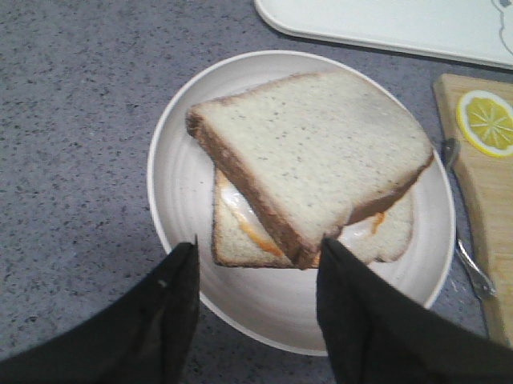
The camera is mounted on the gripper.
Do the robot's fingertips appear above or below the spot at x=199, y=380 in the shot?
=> In the shot, the robot's fingertips are above the spot at x=199, y=380.
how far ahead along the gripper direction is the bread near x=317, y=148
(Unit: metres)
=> Looks like 0.126 metres.
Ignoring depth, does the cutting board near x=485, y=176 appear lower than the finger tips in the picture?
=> No.
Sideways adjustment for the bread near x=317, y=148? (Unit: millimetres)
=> 38 millimetres right.
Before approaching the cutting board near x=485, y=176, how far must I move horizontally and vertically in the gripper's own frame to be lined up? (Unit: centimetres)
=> It's 17.3 centimetres right and 3.3 centimetres down in the gripper's frame.
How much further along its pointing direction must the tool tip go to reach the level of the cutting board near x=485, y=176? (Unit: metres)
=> Roughly 0.179 metres.
